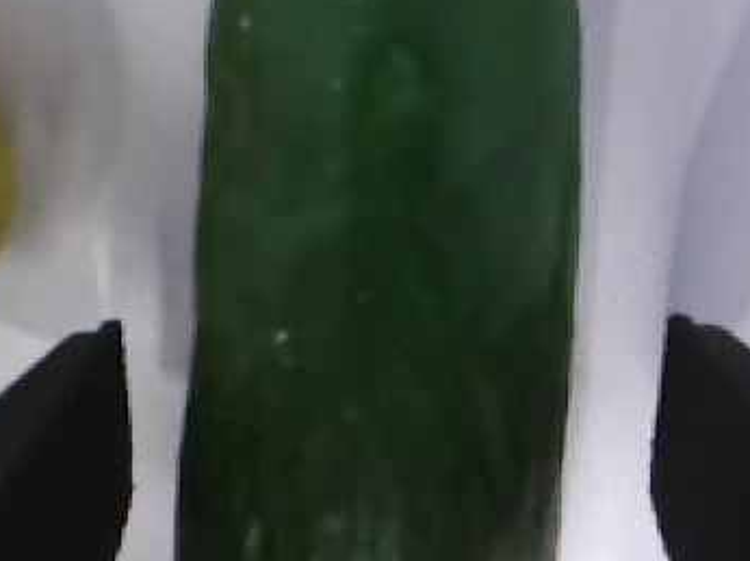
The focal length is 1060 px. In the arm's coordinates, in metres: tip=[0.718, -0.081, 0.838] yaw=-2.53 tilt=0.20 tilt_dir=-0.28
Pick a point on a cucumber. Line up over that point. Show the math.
Cucumber: pixel (382, 241)
Going straight down, the gripper lands at: (387, 401)
Gap right in the image: about 0.001 m
Gap up in the image: about 0.025 m
Image right, in the arm's axes = (cos(yaw), sin(yaw)) = (cos(-2.53), sin(-2.53)) = (-0.819, -0.574)
Image up, in the arm's axes = (-sin(yaw), cos(yaw)) = (0.574, -0.819)
Move = gap right * image right + gap up * image up = 0.001 * (-0.819, -0.574) + 0.025 * (0.574, -0.819) = (0.014, -0.021) m
Target = tip + move = (0.718, -0.081) + (0.014, -0.021) = (0.732, -0.102) m
Length of the move = sqrt(0.014^2 + (-0.021)^2) = 0.025 m
Lined up before moving (within 0.02 m)? 0.025 >= 0.02, so no
